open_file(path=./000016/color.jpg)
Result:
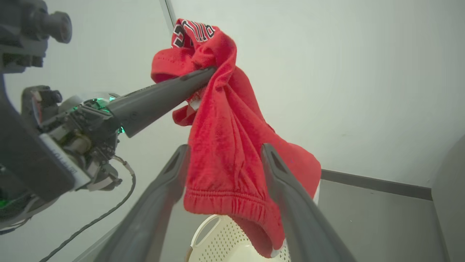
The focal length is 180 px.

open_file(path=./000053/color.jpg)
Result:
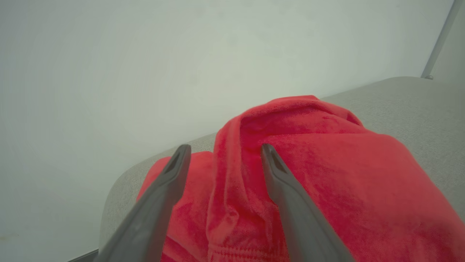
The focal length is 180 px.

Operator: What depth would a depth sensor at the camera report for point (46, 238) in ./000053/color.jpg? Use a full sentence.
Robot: The distance from the camera to point (46, 238) in ./000053/color.jpg is 41.0 centimetres.
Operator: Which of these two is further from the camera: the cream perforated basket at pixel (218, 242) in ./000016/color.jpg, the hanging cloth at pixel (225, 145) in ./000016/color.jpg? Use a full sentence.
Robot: Ranking the cream perforated basket at pixel (218, 242) in ./000016/color.jpg and the hanging cloth at pixel (225, 145) in ./000016/color.jpg by depth, the farther comes out as the cream perforated basket.
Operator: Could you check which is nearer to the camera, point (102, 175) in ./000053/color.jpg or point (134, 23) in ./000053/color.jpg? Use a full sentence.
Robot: Of the two, point (102, 175) in ./000053/color.jpg and point (134, 23) in ./000053/color.jpg, the one nearest the camera is point (134, 23) in ./000053/color.jpg.
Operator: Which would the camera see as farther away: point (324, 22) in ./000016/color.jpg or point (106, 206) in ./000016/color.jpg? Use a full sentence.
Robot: Of point (324, 22) in ./000016/color.jpg and point (106, 206) in ./000016/color.jpg, the more remote from the camera is point (106, 206) in ./000016/color.jpg.
